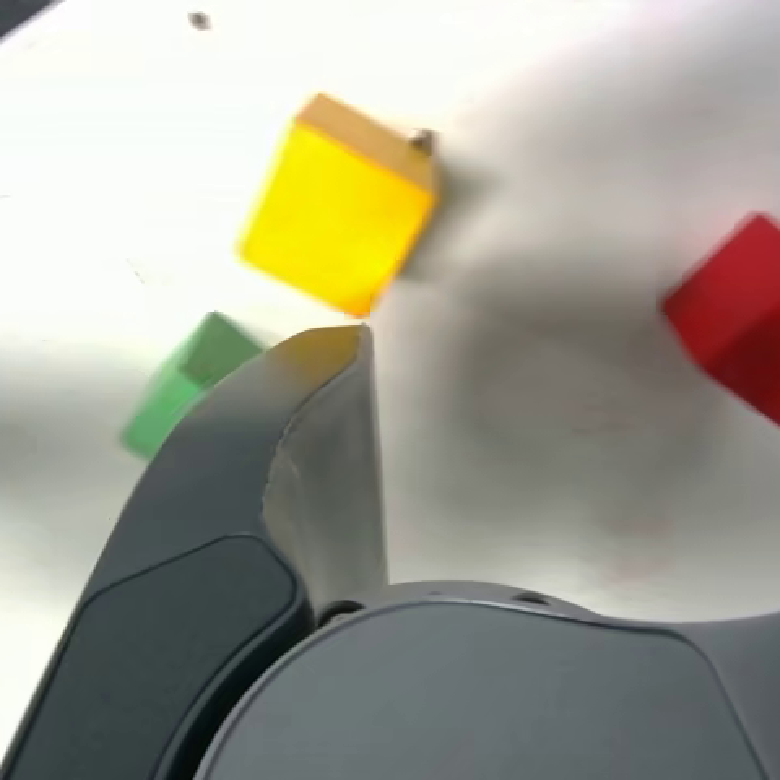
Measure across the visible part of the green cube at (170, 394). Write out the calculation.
True size ≈ 5.4 cm
Endpoints: (124, 440), (238, 329)
Size in pixels = √((238 − 124)² + (440 − 329)²) = 159 px
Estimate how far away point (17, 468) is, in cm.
27.8
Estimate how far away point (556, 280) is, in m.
0.21
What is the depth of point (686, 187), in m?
0.19
